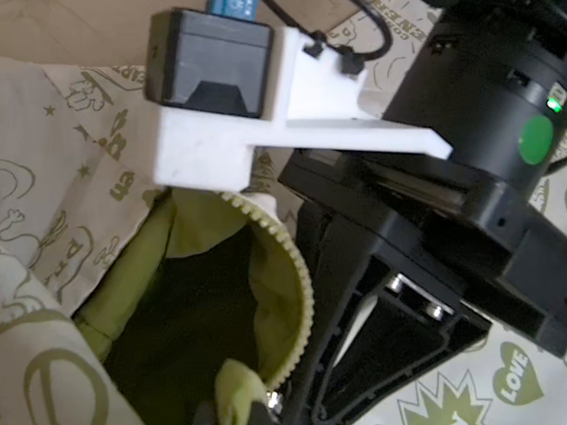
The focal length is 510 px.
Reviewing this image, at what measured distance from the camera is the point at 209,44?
0.418 feet

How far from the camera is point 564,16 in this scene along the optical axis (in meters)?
0.162

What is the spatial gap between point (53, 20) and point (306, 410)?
29.8 cm

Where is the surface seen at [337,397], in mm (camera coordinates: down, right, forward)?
(59, 17, 192)

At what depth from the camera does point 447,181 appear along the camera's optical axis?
0.495ft

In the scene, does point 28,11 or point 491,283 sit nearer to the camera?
point 491,283

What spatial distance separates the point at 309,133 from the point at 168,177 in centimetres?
4.1

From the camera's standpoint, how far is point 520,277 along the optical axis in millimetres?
150

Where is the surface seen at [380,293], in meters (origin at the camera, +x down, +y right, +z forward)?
(0.023, 0.030, 0.178)

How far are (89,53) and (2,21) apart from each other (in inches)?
2.66

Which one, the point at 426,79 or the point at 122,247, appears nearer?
the point at 426,79

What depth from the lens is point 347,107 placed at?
0.161 metres

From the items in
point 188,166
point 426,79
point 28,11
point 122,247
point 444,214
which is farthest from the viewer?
point 28,11

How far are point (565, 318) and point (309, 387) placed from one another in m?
0.080

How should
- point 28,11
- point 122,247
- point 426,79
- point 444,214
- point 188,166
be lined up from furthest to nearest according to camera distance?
point 28,11 → point 122,247 → point 426,79 → point 444,214 → point 188,166

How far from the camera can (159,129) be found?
5.04 inches

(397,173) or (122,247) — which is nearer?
(397,173)

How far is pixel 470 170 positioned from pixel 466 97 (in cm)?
3.5

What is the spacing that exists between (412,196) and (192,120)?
72 mm

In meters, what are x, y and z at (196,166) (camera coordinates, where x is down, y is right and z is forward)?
(-0.012, -0.024, 0.134)

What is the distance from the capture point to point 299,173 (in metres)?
0.203

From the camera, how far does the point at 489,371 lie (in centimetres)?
29.1

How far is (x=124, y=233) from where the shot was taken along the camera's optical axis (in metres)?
0.219
